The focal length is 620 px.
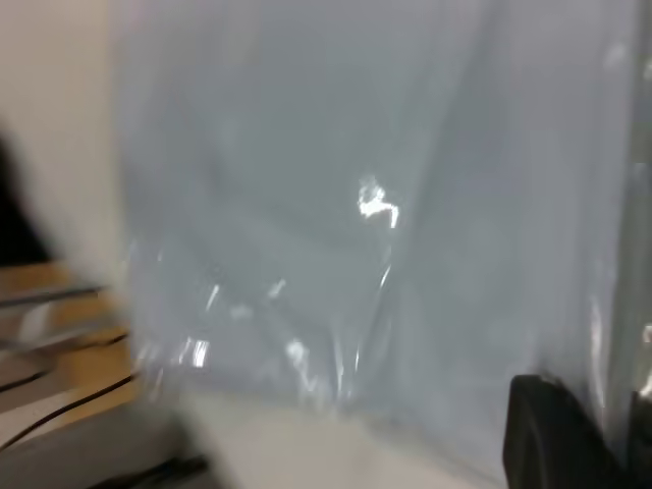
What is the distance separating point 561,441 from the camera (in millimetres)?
96

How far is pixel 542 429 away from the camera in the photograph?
0.099 m

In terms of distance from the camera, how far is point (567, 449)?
3.69 inches

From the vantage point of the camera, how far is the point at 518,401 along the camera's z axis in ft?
0.367

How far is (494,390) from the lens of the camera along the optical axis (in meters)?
0.160

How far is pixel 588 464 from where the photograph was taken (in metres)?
0.091
